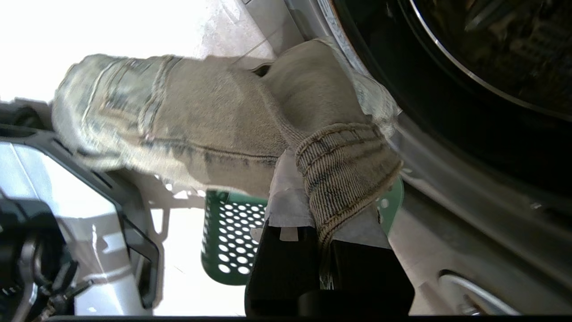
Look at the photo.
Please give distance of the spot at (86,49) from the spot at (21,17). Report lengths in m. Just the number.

0.114

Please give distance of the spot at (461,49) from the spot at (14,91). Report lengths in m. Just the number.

0.861

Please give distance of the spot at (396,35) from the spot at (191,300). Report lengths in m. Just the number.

0.926

